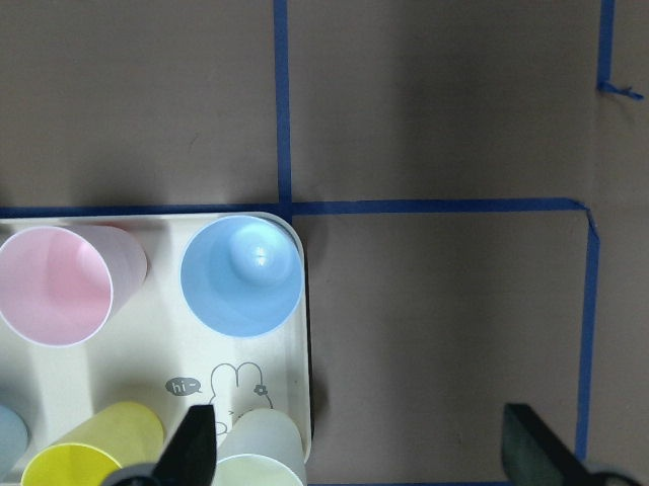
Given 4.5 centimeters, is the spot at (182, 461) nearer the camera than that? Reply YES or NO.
NO
